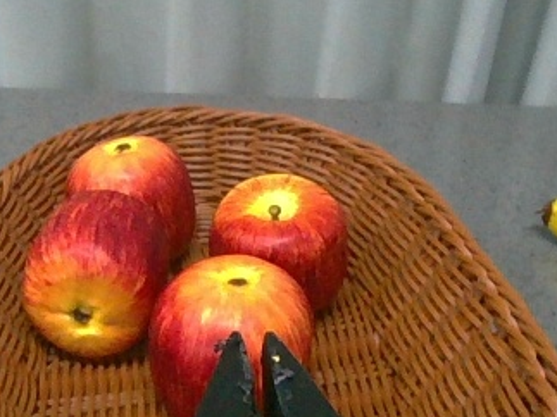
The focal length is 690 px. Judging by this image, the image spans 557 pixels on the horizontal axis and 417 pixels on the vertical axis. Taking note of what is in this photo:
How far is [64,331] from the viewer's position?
29.6 centimetres

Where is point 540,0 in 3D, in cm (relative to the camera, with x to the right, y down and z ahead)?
(23.4, -18.8, 65.7)

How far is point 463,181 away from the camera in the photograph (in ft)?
1.768

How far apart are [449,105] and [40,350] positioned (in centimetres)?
48.2

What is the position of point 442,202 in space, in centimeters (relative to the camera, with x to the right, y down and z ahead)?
(8.1, -0.3, 36.3)

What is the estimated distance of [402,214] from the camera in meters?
0.371

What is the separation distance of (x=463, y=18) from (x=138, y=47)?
0.296 m

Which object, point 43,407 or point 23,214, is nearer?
point 43,407

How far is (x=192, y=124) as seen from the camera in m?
0.433

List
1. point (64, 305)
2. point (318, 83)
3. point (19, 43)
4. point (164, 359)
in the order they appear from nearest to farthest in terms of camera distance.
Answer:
point (164, 359) → point (64, 305) → point (19, 43) → point (318, 83)

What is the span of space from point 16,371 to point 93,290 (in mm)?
50

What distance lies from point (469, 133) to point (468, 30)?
100mm

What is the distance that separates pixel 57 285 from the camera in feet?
0.933

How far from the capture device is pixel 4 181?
0.342 m

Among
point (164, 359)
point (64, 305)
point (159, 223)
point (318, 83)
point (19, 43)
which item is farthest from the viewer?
point (318, 83)

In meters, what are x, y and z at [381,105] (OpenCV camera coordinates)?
(0.095, -0.096, 0.665)

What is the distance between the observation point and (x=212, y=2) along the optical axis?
2.005ft

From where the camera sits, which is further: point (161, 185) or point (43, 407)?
point (161, 185)

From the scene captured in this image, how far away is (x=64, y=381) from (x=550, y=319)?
264 millimetres

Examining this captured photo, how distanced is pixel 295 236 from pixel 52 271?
0.109 metres

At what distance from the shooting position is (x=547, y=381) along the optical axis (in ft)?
0.819

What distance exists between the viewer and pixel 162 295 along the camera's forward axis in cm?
27.6

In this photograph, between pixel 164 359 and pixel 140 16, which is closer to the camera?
pixel 164 359
